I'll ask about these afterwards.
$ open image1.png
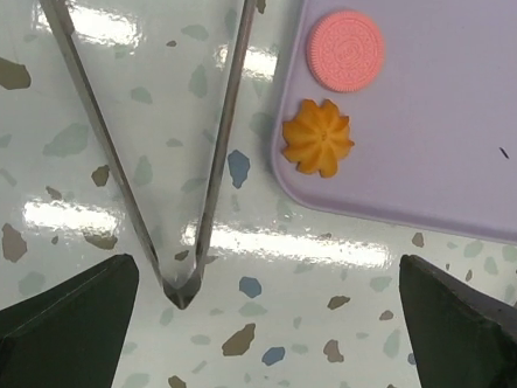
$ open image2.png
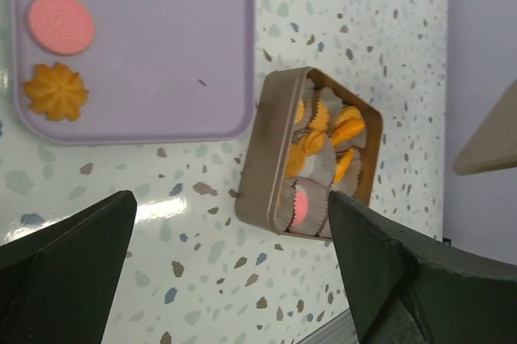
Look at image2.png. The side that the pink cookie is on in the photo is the left.
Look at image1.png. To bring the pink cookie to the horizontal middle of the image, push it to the left.
